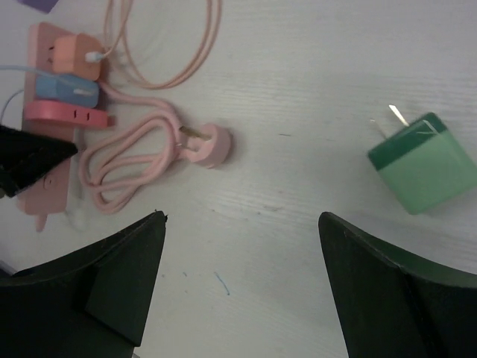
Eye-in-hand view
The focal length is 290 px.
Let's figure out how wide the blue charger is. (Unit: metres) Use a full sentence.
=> In reality, the blue charger is 0.028 m wide.
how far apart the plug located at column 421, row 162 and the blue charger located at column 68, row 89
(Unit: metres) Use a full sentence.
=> The segment joining the plug located at column 421, row 162 and the blue charger located at column 68, row 89 has a length of 0.300 m.
